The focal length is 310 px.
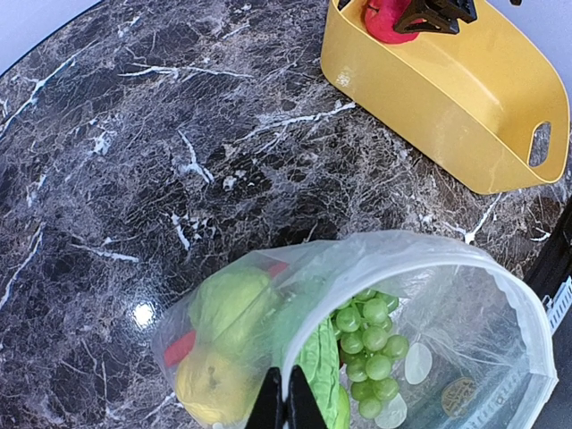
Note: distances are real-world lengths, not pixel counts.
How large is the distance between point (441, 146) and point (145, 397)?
41.0 centimetres

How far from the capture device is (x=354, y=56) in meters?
0.258

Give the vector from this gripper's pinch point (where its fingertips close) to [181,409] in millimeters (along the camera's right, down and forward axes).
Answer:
(-103, 147, 172)

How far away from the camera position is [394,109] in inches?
11.40

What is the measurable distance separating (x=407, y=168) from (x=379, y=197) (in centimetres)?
5.4

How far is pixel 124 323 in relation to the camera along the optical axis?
0.275 metres

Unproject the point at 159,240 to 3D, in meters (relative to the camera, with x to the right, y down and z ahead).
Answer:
(-0.120, 0.025, 0.293)

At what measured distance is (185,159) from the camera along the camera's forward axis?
31.0 centimetres

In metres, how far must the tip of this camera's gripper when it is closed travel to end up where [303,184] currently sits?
0.242

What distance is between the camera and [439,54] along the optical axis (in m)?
0.363

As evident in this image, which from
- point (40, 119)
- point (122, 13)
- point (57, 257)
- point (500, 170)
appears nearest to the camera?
point (500, 170)

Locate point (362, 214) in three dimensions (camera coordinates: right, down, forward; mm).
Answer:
(89, -2, 318)

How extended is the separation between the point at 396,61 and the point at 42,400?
1.716 ft

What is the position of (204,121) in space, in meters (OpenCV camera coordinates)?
(-0.081, -0.104, 0.319)

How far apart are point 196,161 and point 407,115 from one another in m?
0.224

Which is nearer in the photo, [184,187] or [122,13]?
[184,187]

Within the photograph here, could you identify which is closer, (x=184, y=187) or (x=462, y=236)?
(x=184, y=187)

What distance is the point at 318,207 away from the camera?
31.4cm

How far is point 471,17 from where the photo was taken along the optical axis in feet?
0.749

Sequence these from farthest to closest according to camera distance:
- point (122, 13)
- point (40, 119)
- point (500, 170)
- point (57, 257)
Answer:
point (122, 13), point (40, 119), point (57, 257), point (500, 170)

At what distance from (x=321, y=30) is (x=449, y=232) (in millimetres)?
305

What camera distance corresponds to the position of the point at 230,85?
32.9 centimetres

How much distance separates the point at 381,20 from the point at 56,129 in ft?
1.403

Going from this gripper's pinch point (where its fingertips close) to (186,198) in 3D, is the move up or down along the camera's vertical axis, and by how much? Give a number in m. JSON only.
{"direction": "up", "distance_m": 0.072}

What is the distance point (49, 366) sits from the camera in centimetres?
25.5

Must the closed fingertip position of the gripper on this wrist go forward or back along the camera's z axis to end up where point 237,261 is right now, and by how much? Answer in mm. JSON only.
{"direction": "forward", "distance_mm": 195}
